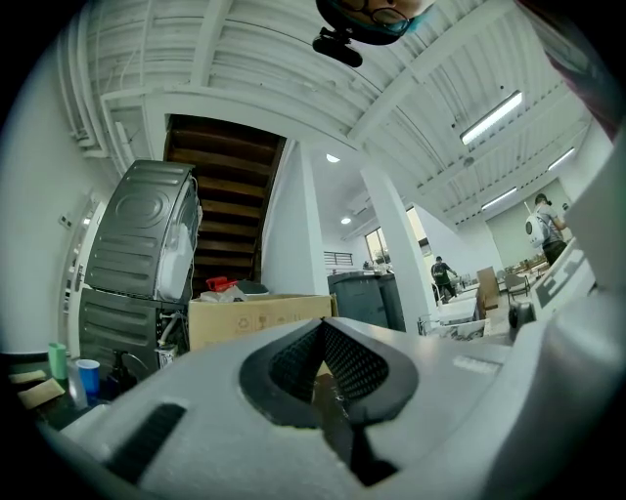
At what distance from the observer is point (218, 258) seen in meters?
1.91

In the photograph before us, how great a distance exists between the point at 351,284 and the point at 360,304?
0.16 meters

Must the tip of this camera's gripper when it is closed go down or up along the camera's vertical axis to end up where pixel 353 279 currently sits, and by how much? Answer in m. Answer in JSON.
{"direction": "down", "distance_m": 0.191}

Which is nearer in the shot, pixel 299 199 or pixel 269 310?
pixel 269 310

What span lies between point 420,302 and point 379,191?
115.4 centimetres

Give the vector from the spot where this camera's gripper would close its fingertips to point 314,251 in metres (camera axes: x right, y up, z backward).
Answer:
(-0.027, 0.030, -0.789)

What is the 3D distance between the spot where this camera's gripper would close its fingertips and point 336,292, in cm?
98.1

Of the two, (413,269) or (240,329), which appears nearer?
(240,329)

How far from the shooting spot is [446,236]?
455.7 centimetres

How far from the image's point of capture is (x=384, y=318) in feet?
3.66

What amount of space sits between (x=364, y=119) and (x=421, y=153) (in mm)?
1155

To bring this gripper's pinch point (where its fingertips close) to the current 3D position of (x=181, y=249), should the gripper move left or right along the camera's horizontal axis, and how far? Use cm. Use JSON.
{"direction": "left", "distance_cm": 80.2}

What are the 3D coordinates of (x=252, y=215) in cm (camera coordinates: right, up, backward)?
(-80.9, 40.5, -173.9)

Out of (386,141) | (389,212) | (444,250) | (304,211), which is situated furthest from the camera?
(444,250)

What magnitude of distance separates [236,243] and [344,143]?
186.6cm

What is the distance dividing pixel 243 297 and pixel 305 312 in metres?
0.35

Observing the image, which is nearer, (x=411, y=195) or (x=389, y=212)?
(x=389, y=212)

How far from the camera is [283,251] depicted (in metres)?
1.35

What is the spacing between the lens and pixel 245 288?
1189 mm

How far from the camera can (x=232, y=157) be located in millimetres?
1340

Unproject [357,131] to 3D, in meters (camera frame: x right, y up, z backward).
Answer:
(0.440, 1.291, -1.359)

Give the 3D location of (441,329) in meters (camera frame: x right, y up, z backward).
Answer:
(0.841, -0.559, -0.751)

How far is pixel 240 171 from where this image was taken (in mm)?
1424

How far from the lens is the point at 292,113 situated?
3.451ft

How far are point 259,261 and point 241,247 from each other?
40.6 cm

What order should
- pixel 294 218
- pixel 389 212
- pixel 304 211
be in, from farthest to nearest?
pixel 389 212, pixel 294 218, pixel 304 211

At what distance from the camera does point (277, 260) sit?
150.4 centimetres
